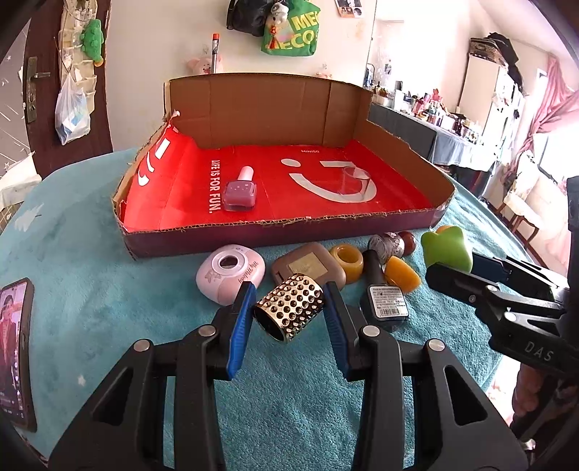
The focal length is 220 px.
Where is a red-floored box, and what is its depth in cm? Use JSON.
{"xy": [298, 129], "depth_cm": 39.0}
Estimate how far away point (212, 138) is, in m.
0.36
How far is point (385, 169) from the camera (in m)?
0.34
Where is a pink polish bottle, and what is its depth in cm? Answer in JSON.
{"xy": [240, 193], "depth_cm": 23.0}
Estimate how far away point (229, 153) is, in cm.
36.0
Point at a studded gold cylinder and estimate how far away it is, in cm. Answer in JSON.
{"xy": [286, 309], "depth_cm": 9.8}
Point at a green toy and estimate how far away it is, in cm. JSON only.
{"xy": [447, 247], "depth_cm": 12.4}
